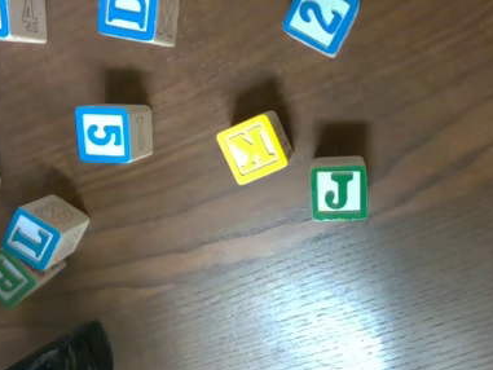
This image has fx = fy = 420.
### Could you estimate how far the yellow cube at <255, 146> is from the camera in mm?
Maybe 221 mm.

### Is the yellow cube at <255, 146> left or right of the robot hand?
It's left for the yellow cube at <255, 146>.

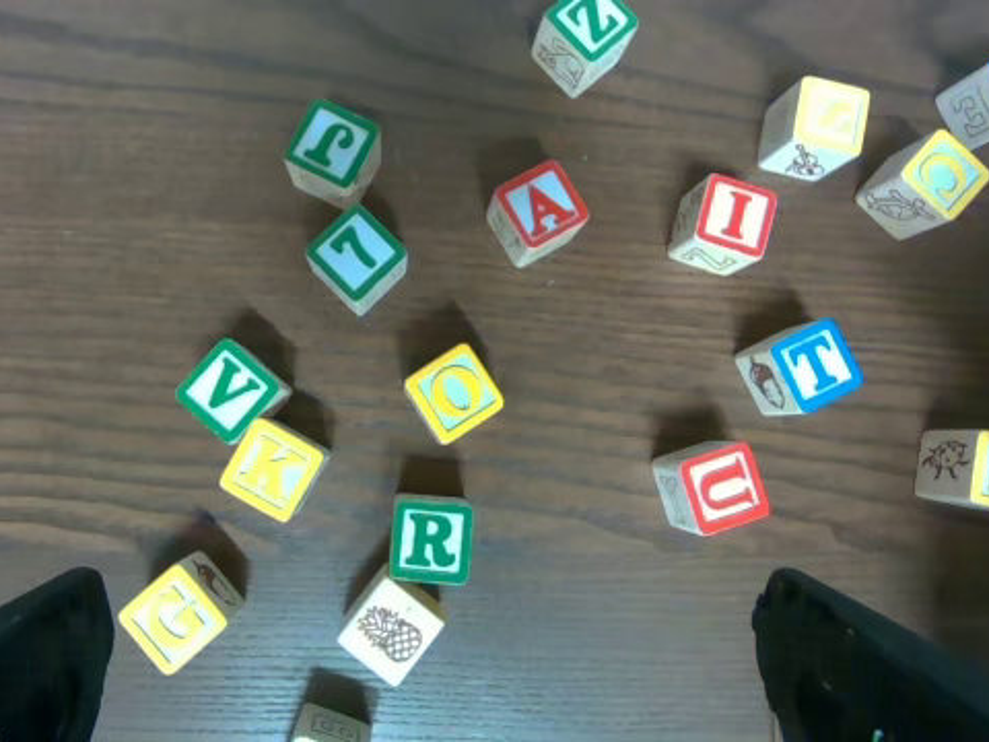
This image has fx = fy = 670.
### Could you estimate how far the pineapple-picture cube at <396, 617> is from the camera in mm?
Maybe 250 mm.

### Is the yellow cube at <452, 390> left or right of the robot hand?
It's right for the yellow cube at <452, 390>.

